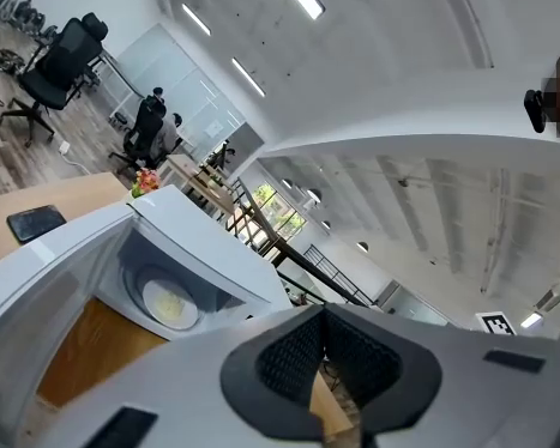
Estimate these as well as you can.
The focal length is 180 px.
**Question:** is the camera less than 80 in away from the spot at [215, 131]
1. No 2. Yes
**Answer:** 1

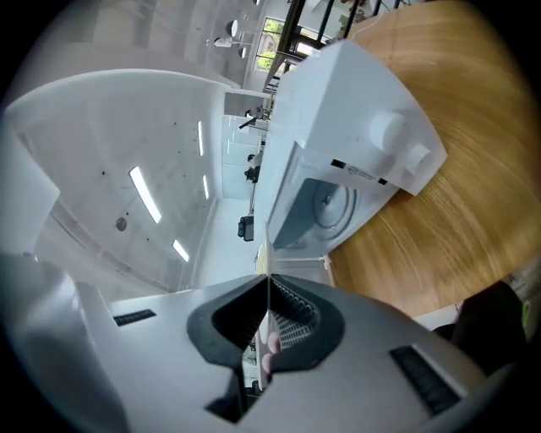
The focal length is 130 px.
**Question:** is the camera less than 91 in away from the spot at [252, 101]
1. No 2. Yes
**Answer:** 1

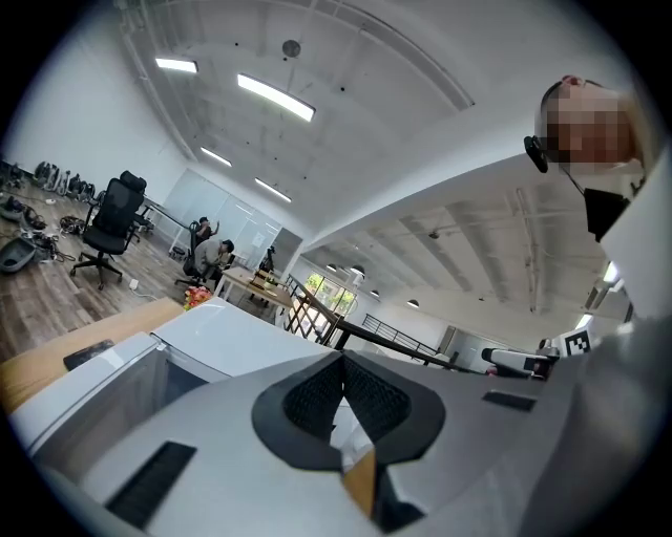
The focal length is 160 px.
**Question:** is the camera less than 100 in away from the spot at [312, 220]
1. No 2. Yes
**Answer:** 1

